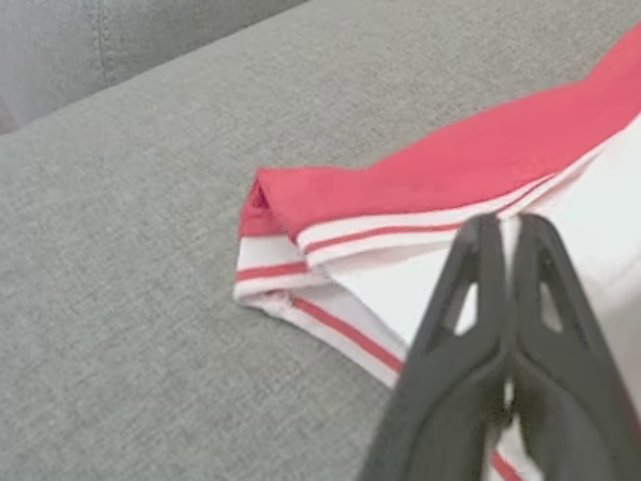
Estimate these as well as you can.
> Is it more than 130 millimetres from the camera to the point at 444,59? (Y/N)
Y
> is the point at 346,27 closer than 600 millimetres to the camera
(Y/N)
Y
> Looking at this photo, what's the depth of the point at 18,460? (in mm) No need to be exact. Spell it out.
two hundred ten millimetres
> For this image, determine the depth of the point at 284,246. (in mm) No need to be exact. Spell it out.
two hundred nineteen millimetres
